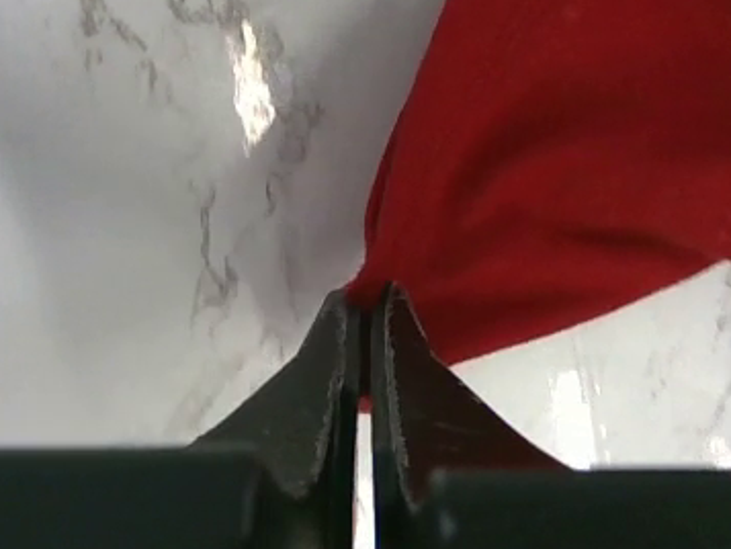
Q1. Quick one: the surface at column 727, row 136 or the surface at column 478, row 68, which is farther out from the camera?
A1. surface at column 727, row 136

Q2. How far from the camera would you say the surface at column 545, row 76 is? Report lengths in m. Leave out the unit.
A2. 0.168

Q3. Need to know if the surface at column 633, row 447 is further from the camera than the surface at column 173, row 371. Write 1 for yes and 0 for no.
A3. 1

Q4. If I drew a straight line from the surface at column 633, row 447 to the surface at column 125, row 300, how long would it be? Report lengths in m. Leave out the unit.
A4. 0.149

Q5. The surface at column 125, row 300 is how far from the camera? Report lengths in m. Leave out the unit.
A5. 0.156

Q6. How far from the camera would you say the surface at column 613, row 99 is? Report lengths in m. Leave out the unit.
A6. 0.175

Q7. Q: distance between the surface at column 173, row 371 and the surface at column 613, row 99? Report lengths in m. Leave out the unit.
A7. 0.111

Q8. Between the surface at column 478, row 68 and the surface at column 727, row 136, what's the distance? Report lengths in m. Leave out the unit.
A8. 0.069

